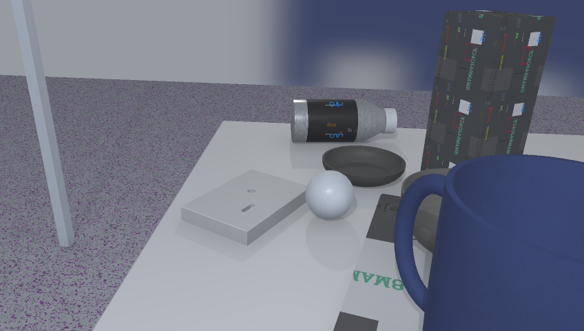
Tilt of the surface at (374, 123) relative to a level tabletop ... 81 degrees
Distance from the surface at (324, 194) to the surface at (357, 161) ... 0.139 m
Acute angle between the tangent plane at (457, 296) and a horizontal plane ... 89 degrees
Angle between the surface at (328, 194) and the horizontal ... 63 degrees
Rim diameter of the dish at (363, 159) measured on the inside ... 0.078 m
